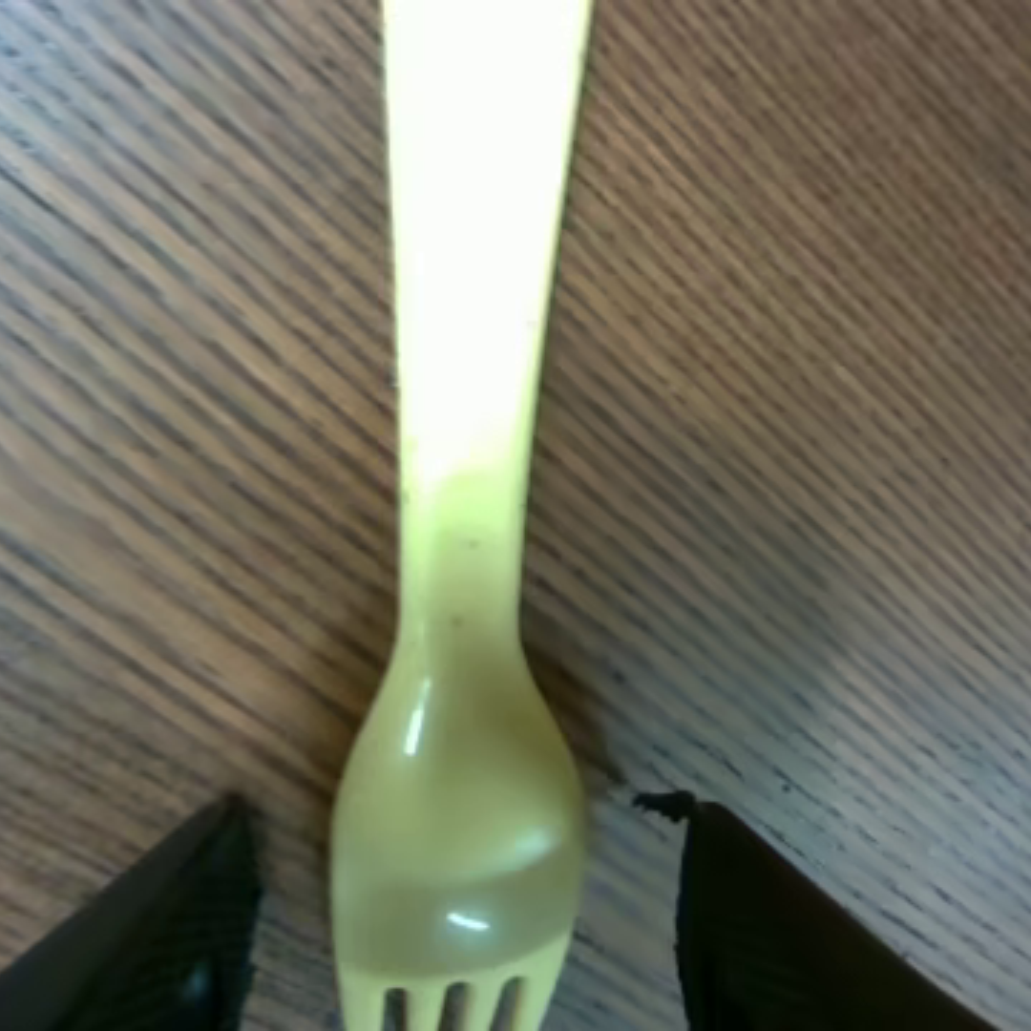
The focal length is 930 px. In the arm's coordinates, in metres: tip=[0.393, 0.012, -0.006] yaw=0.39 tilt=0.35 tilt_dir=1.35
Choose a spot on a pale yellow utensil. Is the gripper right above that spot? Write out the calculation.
Pale yellow utensil: pixel (459, 800)
Going straight down, the gripper lands at: (461, 846)
Offset right in the picture ≈ 0.000 m
Offset up in the picture ≈ 0.005 m
Picture right, in the arm's axes = (cos(yaw), sin(yaw)) = (cos(0.39), sin(0.39)) = (0.925, 0.380)
Picture up, in the arm's axes = (-sin(yaw), cos(yaw)) = (-0.380, 0.925)
Move = offset right · picture right + offset up · picture up = 0.000 · (0.925, 0.380) + 0.005 · (-0.380, 0.925) = (-0.002, 0.005) m
New position = tip + move = (0.393, 0.012) + (-0.002, 0.005) = (0.391, 0.017) m
Length of the move = √((-0.002)² + 0.005²) = 0.005 m
Lined up (within 0.02 m)? 0.005 < 0.02, so yes
